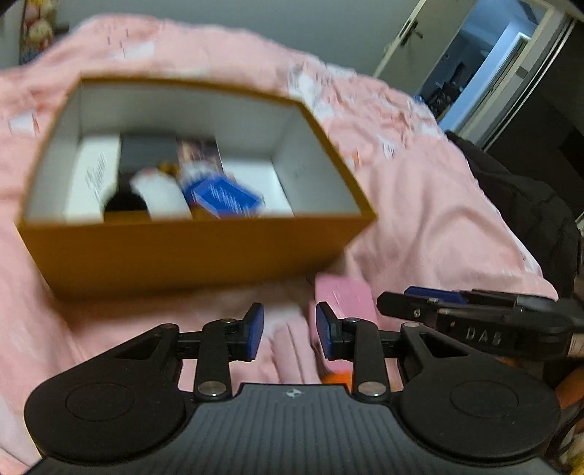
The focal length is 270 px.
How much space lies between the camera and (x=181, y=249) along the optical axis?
0.181 m

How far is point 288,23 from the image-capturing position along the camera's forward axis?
1413 mm

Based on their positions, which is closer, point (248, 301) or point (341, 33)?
point (248, 301)

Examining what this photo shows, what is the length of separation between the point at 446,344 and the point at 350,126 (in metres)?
0.558

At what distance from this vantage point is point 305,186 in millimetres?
347

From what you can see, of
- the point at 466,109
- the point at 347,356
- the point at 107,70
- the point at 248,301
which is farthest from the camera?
the point at 466,109

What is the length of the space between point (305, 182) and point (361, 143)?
214mm

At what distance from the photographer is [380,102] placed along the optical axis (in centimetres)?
87.6

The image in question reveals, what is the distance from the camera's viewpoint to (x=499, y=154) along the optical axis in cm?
156.0

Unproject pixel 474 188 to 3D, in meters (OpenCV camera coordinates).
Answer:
(0.282, -0.087, 0.349)

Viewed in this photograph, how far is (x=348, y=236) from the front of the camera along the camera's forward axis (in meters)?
0.269

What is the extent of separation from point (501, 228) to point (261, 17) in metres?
1.900

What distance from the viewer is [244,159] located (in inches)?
15.18

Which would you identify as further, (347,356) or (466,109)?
(466,109)

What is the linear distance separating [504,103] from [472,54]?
9.102 ft

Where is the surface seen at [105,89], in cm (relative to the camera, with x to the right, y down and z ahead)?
(-21.4, -17.7, 21.6)

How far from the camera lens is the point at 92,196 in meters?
0.214

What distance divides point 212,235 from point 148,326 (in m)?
0.102

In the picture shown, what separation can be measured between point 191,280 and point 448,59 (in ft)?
15.968

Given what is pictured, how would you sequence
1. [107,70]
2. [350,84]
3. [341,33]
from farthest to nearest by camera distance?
[341,33] → [350,84] → [107,70]

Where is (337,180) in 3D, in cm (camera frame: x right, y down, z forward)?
(5.0, -7.1, 29.6)

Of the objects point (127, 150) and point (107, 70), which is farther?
point (107, 70)

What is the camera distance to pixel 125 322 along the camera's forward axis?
0.191 m
